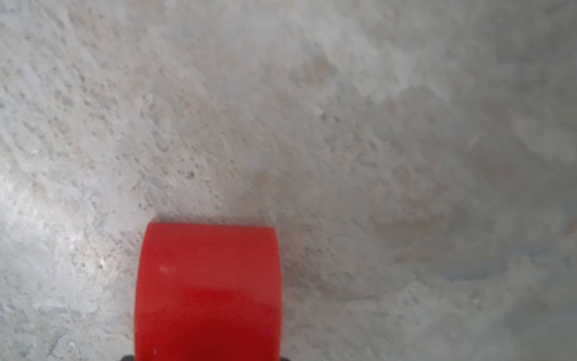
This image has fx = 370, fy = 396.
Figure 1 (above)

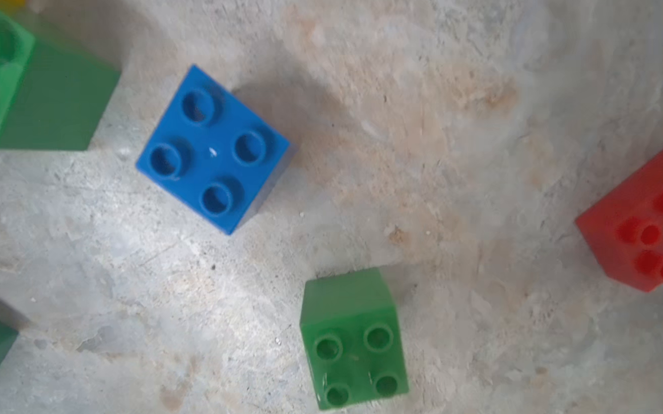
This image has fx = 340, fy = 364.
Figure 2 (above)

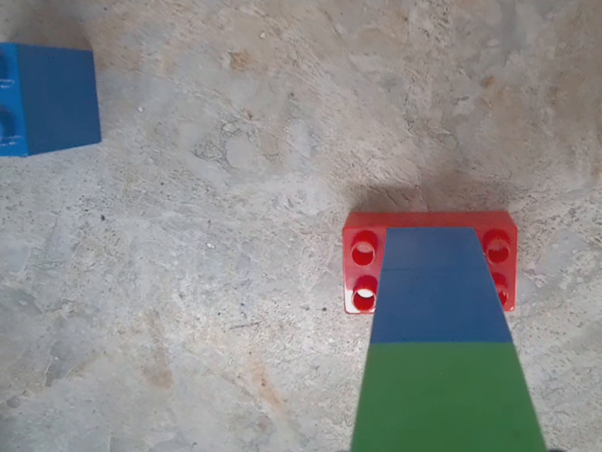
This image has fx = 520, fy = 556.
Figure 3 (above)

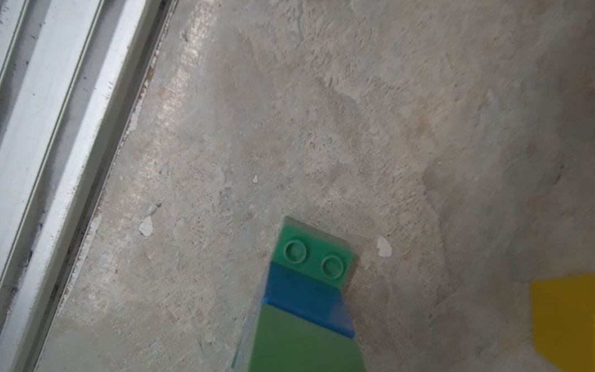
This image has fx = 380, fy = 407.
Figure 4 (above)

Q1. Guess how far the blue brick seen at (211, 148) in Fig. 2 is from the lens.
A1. about 0.10 meters

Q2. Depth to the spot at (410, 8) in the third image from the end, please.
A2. about 0.13 meters

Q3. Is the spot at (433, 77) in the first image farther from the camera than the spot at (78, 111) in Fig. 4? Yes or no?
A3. no

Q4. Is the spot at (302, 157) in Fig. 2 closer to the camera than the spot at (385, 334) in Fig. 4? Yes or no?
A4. yes

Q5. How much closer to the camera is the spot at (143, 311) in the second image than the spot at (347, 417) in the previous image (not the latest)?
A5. 0.09 meters

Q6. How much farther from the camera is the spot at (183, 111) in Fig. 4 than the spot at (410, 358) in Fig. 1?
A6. 0.06 meters

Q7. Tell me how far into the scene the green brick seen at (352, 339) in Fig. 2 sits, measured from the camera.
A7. about 0.11 meters

